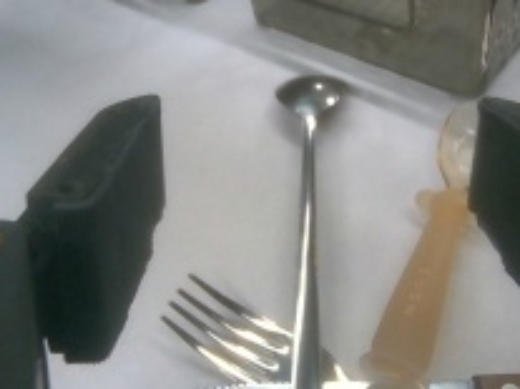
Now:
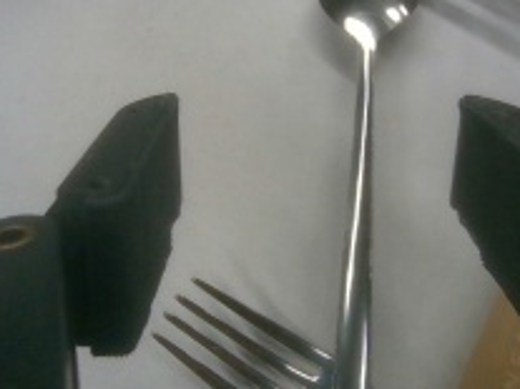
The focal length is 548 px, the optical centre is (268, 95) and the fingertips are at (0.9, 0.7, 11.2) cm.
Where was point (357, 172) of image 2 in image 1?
[305, 208]
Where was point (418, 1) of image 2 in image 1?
[347, 91]
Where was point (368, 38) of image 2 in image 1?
[309, 115]
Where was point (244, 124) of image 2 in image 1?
[222, 183]
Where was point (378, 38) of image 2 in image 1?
[316, 115]
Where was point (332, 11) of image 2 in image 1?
[286, 102]
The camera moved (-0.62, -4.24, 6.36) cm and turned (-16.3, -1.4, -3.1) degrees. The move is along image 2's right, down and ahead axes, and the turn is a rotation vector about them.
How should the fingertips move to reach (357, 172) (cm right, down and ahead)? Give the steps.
In image 1: (305, 208)
Lens distortion: small
Corrected for the turn = (305, 208) rotated by (16.3, 1.4, 3.1) degrees = (316, 53)
Parallax in y = 53 - 172 = -119 px
Pixels from centre = 53 - 95 = -42 px
Depth = (focal length · move down - pixels from centre · move ahead) / parallax = (548 · (-4.24) - (-42) · 6.36) / (-119) = (-2323.52 - (-267.12)) / (-119) = -2056.4 / (-119) = 17.3 cm
Right of the camera = (x - centre x) · depth / focal length = (357 - 268) · 17.3 / 548 = 2.8 cm
Down from the camera = (y - centre y) · depth / focal length = (172 - 95) · 17.3 / 548 = 2.4 cm
From the fingertips = (right, down, depth) - fingertips = (2.8, 2.4, 17.3) - (0.9, 0.7, 11.2) = (1.9, 1.7, 6.1) cm
Would the fingertips close on that exact spot? no
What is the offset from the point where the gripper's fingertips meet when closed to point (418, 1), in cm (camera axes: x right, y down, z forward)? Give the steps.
In image 1: (347, 91)
Lens distortion: small
Corrected for the turn = (347, 91) rotated by (16.3, 1.4, 3.1) degrees = (369, -65)
Parallax in y = -65 - 1 = -66 px
Pixels from centre = -65 - 95 = -160 px
Depth = (focal length · move down - pixels from centre · move ahead) / parallax = (548 · (-4.24) - (-160) · 6.36) / (-66) = (-2323.52 - (-1017.6)) / (-66) = -1305.92 / (-66) = 19.8 cm
Right of the camera = (x - centre x) · depth / focal length = (418 - 268) · 19.8 / 548 = 5.4 cm
Down from the camera = (y - centre y) · depth / focal length = (1 - 95) · 19.8 / 548 = -3.4 cm
From the fingertips = (right, down, depth) - fingertips = (5.4, -3.4, 19.8) - (0.9, 0.7, 11.2) = (4.5, -4.1, 8.6) cm
Would the fingertips close on that exact spot? no
